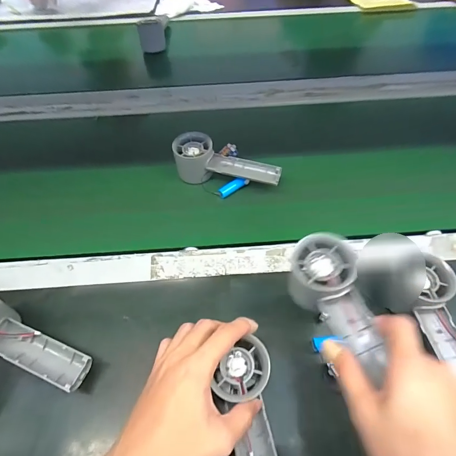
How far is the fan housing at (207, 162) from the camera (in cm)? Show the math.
Opposite edges: (176, 166), (281, 167)
Actual size ≈ 15.5 cm
Apparent size = √((281 - 176)² + (167 - 166)²) = 105 px
Focal length ≈ 330 px
Depth = focal length × actual size / apparent size = 330 × 15.5 / 105 = 48.7 cm
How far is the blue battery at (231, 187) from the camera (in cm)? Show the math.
Opposite edges: (220, 196), (248, 180)
Actual size ≈ 4.9 cm
Apparent size = √((248 - 220)² + (196 - 180)²) = 32 px
Depth = focal length × actual size / apparent size = 330 × 4.9 / 32 = 50.5 cm
